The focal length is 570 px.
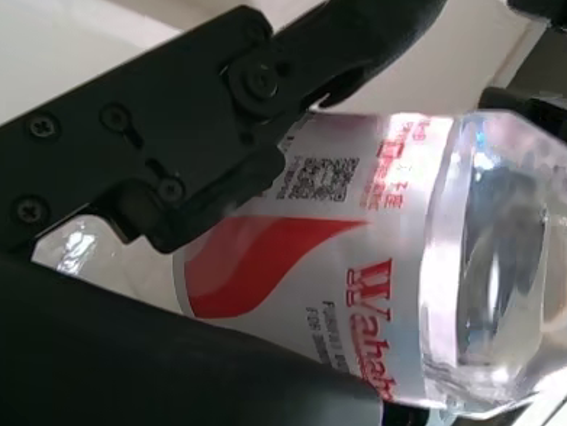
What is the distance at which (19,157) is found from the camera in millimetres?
77

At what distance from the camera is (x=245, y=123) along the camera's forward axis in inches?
3.58

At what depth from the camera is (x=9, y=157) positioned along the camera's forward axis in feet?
0.250

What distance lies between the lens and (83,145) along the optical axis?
8.0cm

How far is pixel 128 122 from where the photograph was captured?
83 millimetres

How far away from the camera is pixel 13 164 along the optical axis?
0.076 metres

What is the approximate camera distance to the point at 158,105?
8.5 cm

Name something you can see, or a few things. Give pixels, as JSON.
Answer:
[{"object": "red-and-white label", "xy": [345, 280]}]

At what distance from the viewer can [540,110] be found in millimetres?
264
